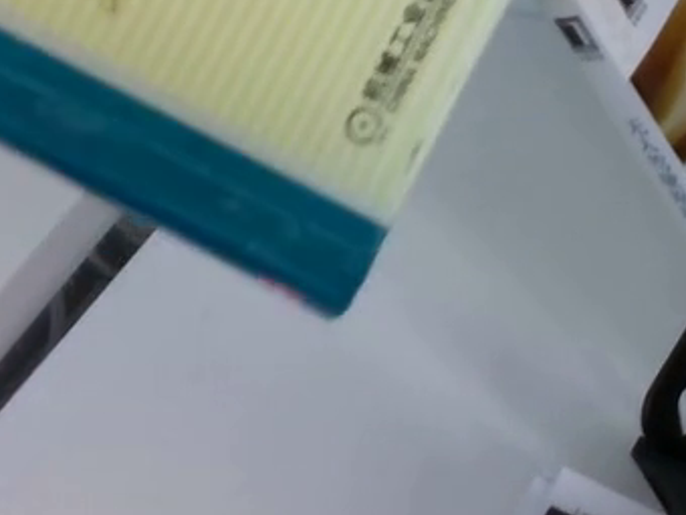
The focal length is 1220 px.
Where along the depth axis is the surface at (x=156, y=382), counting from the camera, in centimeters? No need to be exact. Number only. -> 61
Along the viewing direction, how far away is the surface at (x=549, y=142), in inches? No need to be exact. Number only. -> 24
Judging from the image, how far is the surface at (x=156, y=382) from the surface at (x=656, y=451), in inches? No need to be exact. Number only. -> 12
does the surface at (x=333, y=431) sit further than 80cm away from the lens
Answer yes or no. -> no
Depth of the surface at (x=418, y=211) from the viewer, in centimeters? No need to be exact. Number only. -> 61
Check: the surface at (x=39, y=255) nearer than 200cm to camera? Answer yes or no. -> yes
